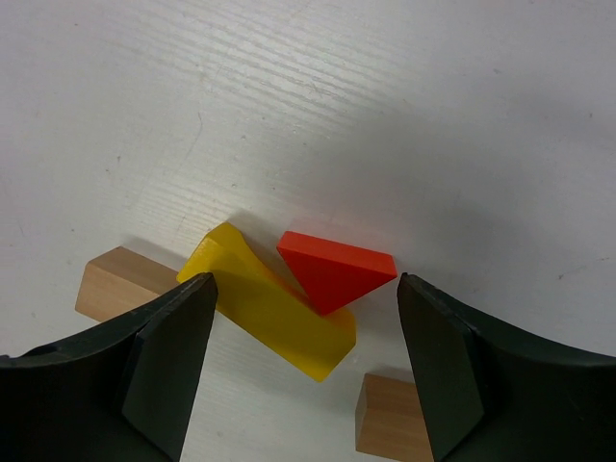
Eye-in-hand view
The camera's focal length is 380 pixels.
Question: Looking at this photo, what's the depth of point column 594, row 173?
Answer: 0.149m

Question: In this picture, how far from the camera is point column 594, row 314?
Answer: 0.163m

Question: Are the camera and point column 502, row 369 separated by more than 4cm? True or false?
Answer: true

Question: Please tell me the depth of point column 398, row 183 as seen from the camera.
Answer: 0.159m

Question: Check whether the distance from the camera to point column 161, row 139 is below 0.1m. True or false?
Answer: false

